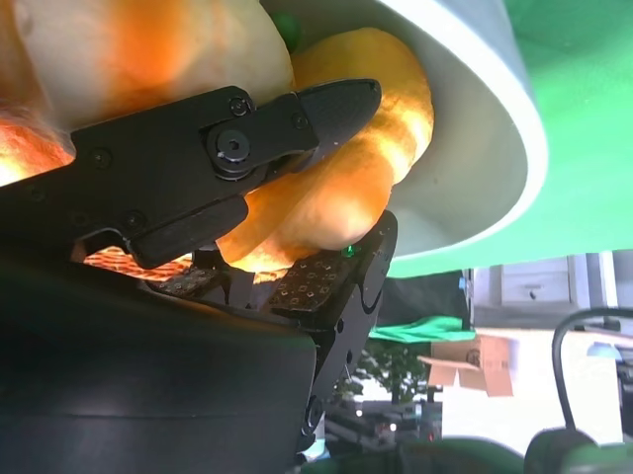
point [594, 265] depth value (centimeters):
183.3
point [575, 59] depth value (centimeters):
16.8
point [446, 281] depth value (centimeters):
121.0
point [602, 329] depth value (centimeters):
175.5
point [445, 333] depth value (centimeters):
120.7
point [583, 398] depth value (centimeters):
199.8
